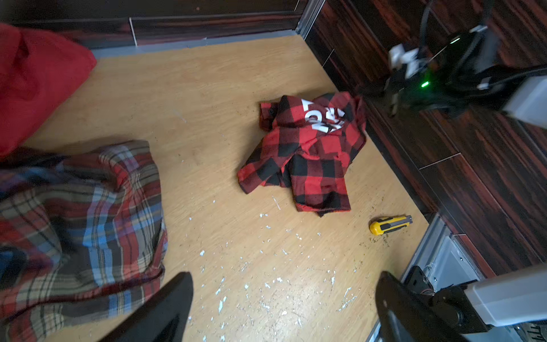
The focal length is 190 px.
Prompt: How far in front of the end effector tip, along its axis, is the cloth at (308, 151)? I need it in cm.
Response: ~30.1 centimetres

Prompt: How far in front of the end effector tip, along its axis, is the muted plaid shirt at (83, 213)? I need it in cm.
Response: ~10.6 centimetres

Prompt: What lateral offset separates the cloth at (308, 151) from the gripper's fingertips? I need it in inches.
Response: 2.5 inches to the right

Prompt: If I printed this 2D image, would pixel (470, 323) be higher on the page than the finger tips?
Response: No

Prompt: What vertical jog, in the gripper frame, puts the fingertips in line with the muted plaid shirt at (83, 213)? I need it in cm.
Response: 4.1 centimetres down

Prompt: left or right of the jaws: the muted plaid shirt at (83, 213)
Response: Left

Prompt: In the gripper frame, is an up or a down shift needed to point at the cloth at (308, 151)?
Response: Down

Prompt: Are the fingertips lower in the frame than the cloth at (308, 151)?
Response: Yes

